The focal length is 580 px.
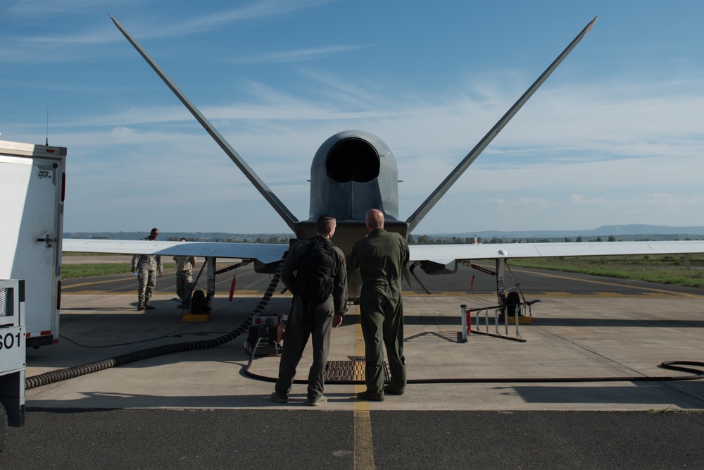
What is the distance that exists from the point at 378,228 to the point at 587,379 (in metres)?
3.21

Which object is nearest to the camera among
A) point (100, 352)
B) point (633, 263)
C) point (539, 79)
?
point (100, 352)

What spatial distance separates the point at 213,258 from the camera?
13.4 m

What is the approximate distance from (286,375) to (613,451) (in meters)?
3.21

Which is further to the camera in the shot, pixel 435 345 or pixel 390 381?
pixel 435 345

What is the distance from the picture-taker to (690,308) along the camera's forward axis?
660 inches

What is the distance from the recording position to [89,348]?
9742 millimetres

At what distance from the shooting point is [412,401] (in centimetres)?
630

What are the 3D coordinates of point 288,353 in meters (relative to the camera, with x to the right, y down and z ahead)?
(-0.68, 1.28, 6.29)

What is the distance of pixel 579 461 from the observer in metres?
4.54

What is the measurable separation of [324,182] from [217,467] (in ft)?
22.5

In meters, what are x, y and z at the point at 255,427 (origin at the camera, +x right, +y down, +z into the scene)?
(-0.90, 1.78, 5.39)

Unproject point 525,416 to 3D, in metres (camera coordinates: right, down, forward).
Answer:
(1.70, 1.77, 5.69)

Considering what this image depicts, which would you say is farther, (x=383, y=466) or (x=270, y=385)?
(x=270, y=385)

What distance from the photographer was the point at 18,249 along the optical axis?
23.4 ft

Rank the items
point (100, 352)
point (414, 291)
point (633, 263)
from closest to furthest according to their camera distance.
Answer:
point (100, 352)
point (414, 291)
point (633, 263)

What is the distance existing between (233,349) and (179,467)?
17.3 feet

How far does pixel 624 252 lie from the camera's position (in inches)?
508

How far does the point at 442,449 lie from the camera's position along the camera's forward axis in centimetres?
479

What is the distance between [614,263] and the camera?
2267 inches

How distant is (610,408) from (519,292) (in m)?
8.52

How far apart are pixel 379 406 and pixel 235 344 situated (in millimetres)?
4704
